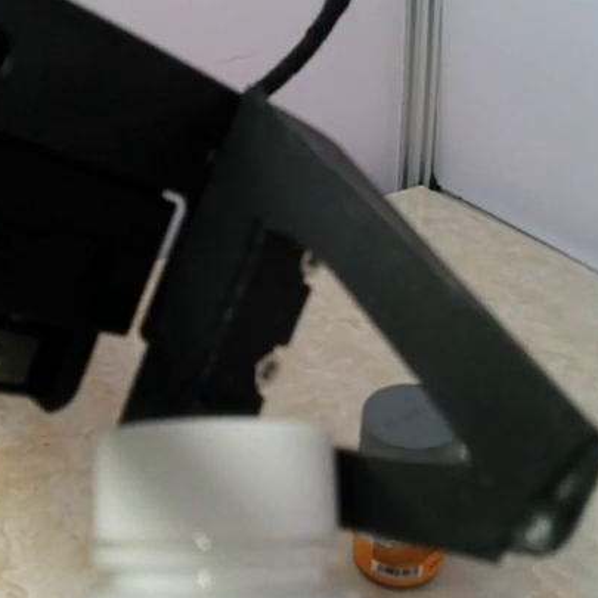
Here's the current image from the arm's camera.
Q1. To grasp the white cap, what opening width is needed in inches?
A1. 0.5

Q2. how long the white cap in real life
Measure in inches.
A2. 1.0

